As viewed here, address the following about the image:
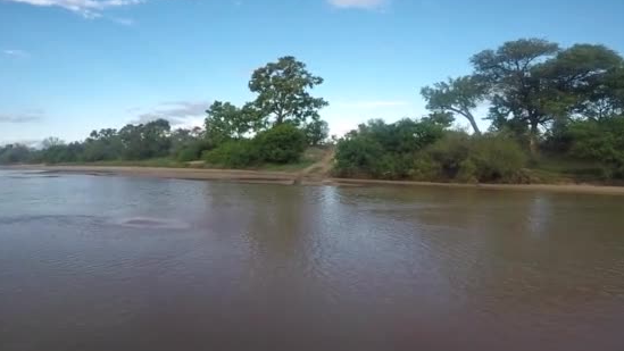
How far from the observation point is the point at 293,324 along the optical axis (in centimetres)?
498

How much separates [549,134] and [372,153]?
15898 mm

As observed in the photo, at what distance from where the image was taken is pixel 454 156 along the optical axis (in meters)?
31.7

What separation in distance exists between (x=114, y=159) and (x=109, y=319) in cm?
6456

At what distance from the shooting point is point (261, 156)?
43.5m

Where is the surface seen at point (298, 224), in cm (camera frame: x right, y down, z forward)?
(-37, 135, 1189)

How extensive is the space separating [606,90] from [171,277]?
129ft

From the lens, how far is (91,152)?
2659 inches

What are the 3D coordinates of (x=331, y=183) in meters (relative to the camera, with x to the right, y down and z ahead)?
(1.33, 0.55, 29.46)

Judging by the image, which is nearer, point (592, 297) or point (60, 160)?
point (592, 297)

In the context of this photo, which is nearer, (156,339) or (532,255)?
(156,339)

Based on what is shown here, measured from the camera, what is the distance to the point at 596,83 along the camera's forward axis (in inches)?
1395

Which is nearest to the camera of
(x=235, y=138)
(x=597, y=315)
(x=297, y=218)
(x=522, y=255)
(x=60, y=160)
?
(x=597, y=315)

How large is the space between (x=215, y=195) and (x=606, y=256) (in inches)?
584

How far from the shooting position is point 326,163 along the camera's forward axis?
41558 millimetres

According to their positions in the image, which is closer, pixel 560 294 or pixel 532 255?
pixel 560 294

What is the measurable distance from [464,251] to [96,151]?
226 ft

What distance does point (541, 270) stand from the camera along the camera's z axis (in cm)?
754

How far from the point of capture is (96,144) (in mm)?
68350

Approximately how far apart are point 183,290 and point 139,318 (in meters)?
1.07

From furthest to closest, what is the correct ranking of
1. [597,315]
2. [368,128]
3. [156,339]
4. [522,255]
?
[368,128], [522,255], [597,315], [156,339]

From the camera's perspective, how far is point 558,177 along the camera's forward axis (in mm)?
31283

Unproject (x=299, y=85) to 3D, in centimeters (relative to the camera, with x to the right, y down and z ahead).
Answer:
(-144, -1049, 5049)
